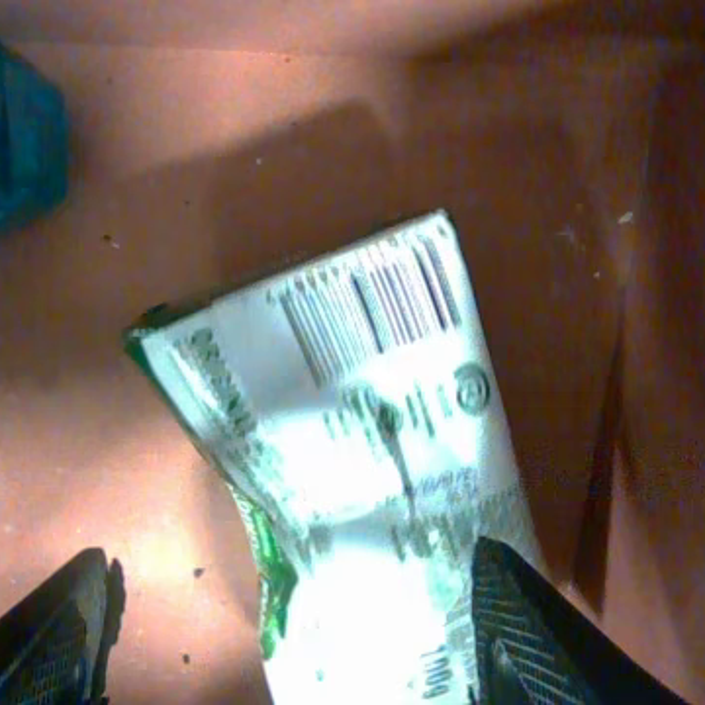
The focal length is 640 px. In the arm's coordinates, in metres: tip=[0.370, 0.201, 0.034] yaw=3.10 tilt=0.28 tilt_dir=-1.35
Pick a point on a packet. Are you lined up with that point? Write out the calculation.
Packet: at (361, 431)
Spot straight below the gripper: (270, 548)
Offset right in the image ≈ 0.014 m
Offset up in the image ≈ 0.022 m
Image right, in the arm's axes = (cos(yaw), sin(yaw)) = (cos(3.10), sin(3.10)) = (-0.999, 0.042)
Image up, in the arm's axes = (-sin(yaw), cos(yaw)) = (-0.042, -0.999)
Move = offset right · image right + offset up · image up = 0.014 · (-0.999, 0.042) + 0.022 · (-0.042, -0.999) = (-0.015, -0.021) m
New position = tip + move = (0.370, 0.201) + (-0.015, -0.021) = (0.355, 0.180) m
Distance to move = √((-0.015)² + (-0.021)²) = 0.026 m
Lined up (within 0.02 m)? 0.026 ≥ 0.02, so no
